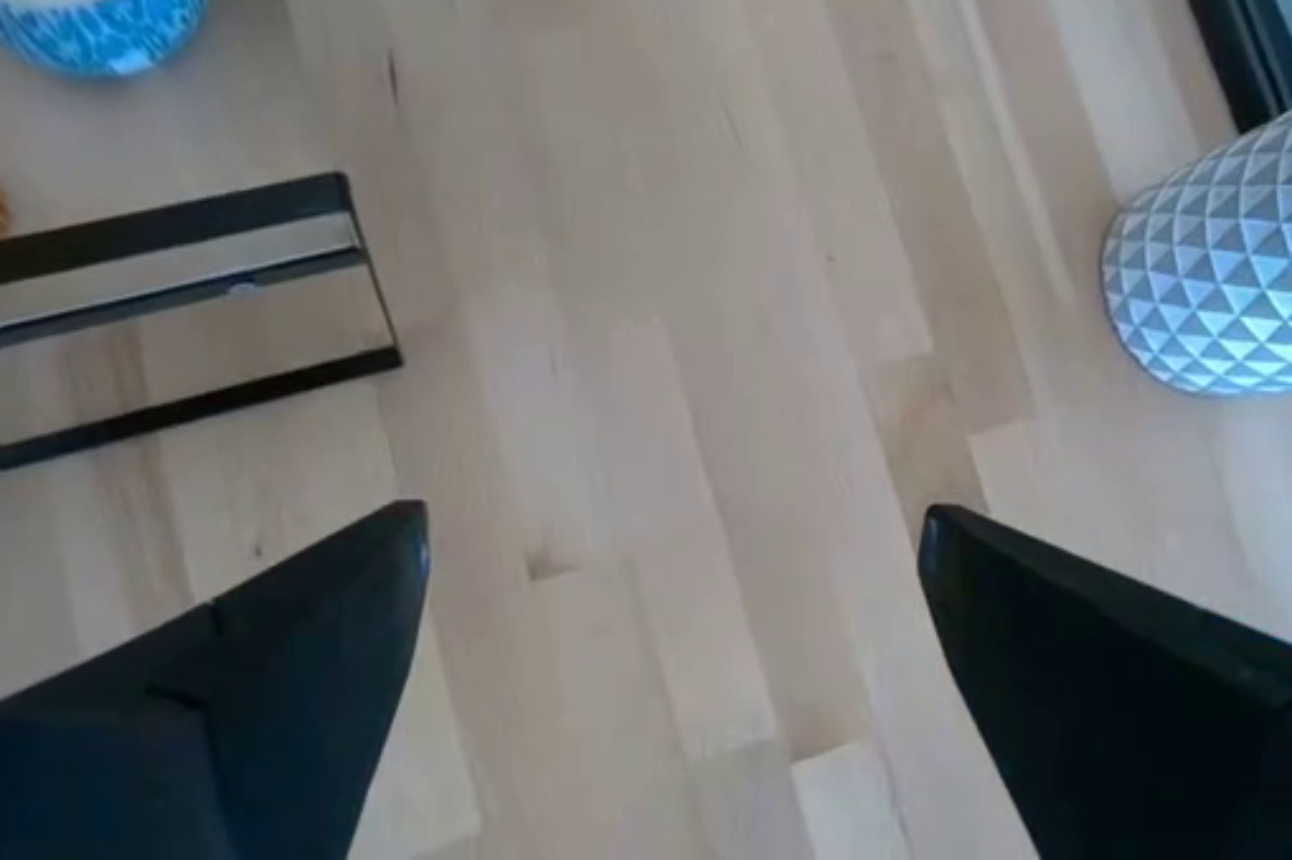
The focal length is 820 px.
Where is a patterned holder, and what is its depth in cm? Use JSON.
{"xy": [1252, 310], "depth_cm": 37.8}
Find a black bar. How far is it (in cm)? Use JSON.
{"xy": [34, 254], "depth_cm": 19.2}
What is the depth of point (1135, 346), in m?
0.44
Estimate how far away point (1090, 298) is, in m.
0.46
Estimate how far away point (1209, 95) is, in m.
0.49
